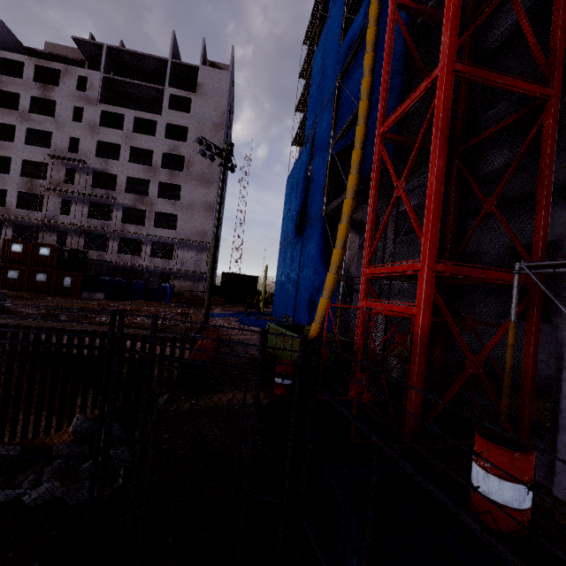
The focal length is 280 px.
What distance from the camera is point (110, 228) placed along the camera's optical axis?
36625mm

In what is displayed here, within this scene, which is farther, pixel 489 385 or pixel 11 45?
pixel 11 45

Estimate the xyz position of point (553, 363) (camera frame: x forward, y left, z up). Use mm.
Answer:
(9336, -8913, -2640)

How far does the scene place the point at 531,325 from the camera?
5887 millimetres

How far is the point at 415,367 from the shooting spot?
17.8 ft

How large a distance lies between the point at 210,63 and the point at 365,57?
139 feet

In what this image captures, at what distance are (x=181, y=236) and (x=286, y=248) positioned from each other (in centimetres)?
1786

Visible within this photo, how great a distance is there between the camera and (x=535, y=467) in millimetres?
5754

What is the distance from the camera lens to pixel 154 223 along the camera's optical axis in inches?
1486

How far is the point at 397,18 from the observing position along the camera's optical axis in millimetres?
7836

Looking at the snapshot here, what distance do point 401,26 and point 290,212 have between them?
1955 cm

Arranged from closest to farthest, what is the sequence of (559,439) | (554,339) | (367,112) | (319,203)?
1. (559,439)
2. (554,339)
3. (367,112)
4. (319,203)

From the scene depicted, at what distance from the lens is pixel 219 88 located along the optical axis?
128 ft

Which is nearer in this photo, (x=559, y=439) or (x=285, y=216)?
(x=559, y=439)

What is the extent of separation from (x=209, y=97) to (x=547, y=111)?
42.5 m

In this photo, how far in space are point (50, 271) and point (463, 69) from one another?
116ft

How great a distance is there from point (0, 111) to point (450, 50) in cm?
5036

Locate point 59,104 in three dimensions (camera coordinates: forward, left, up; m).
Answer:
(35.69, 28.16, 22.47)

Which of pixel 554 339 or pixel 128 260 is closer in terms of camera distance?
pixel 554 339

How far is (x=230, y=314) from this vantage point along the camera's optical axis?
2859 cm

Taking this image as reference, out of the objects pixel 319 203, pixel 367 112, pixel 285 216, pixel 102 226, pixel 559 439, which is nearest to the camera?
pixel 559 439

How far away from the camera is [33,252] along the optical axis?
2808 cm

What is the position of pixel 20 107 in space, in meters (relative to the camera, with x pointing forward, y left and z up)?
(34.94, 32.37, 21.67)
